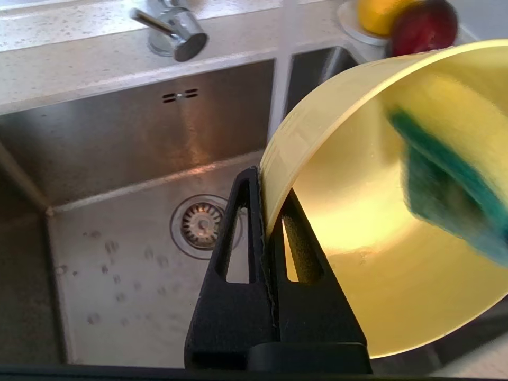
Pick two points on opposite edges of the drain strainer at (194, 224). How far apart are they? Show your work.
Real size ≈ 10.0 cm
Edge pixels: (187, 254), (203, 194)
Size in the image = √((203 − 187)² + (254 − 194)²) = 62 px
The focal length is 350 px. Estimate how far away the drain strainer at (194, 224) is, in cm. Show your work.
Depth = focal length × real size / size in the image = 350 × 10.0 / 62 = 56.5 cm
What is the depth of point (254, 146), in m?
0.592
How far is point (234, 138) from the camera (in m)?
0.557
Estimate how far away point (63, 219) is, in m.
0.521
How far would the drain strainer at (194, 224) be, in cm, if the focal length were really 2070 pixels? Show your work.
Depth = focal length × real size / size in the image = 2070 × 10.0 / 62 = 333.9 cm
